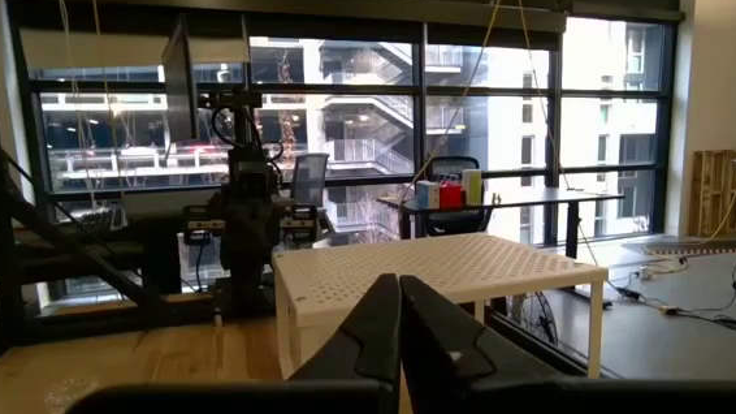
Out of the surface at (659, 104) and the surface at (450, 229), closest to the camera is the surface at (450, 229).
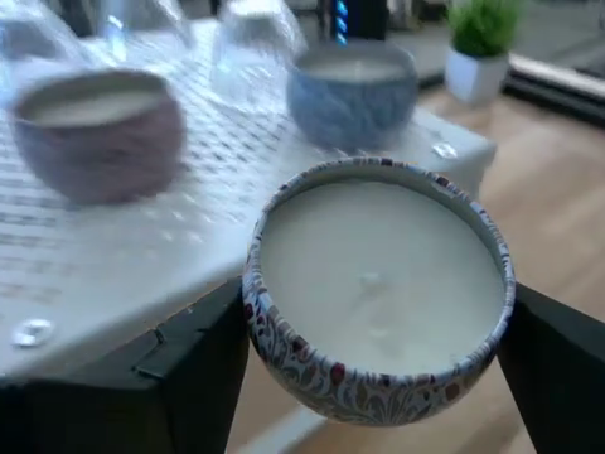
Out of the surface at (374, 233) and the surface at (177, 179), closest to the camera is the surface at (374, 233).
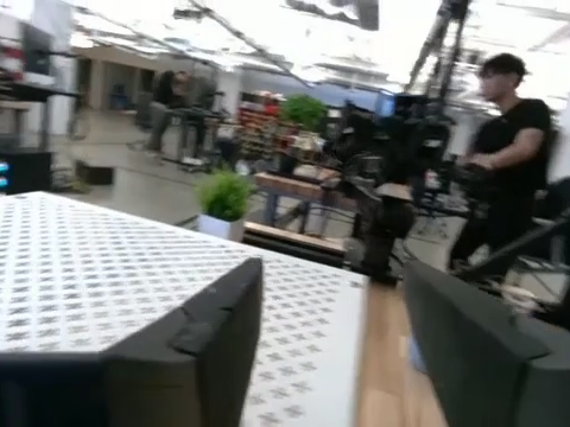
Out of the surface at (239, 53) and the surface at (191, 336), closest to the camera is the surface at (191, 336).
